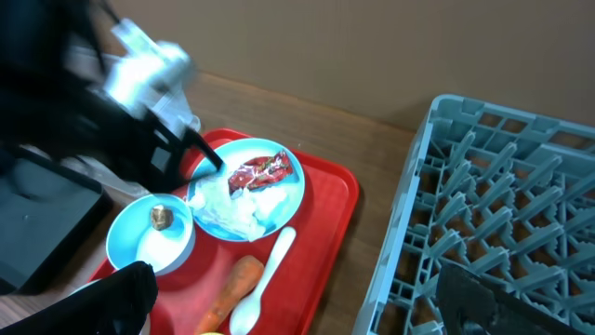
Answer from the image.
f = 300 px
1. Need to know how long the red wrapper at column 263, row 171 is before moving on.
10.7 cm
